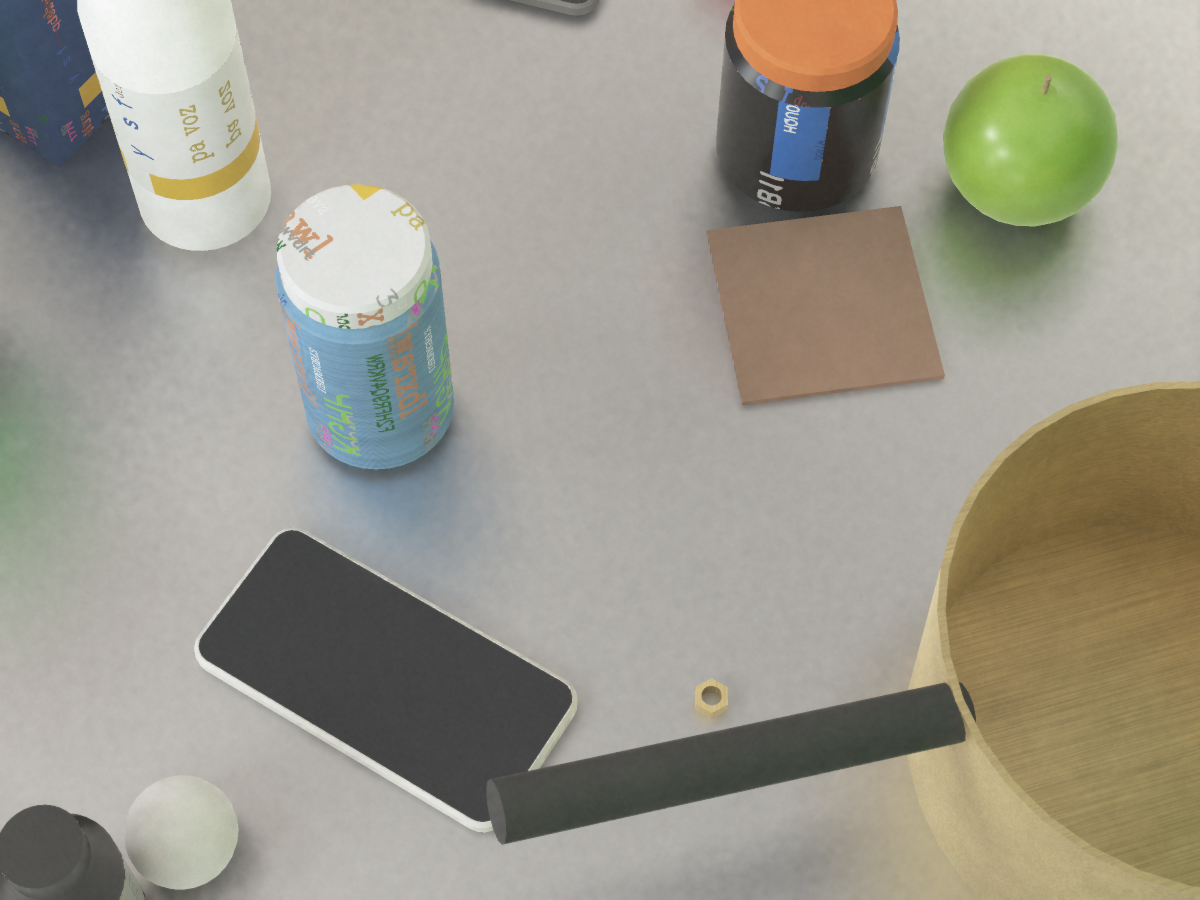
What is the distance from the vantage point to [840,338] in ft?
3.217

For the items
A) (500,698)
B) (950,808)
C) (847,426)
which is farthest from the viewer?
(847,426)

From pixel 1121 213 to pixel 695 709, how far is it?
0.311 metres

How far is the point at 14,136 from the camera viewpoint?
1.028 meters

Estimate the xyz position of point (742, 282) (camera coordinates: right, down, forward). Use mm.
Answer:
(63, -74, 994)

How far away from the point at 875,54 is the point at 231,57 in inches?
10.41

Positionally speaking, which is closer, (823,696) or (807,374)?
(823,696)

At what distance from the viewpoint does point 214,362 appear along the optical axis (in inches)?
38.45

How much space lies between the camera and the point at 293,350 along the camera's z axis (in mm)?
890

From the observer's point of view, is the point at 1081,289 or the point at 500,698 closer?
the point at 500,698

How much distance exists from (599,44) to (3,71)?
0.896ft

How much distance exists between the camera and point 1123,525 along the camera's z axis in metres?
0.937

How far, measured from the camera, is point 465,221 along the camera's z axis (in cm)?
101.2

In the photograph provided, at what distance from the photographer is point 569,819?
0.739 metres

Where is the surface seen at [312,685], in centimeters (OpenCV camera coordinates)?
(-11.5, 9.4, 89.8)

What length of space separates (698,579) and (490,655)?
0.306ft

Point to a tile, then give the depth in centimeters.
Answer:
(823, 305), 98.8 centimeters

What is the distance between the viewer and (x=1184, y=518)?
0.927 m
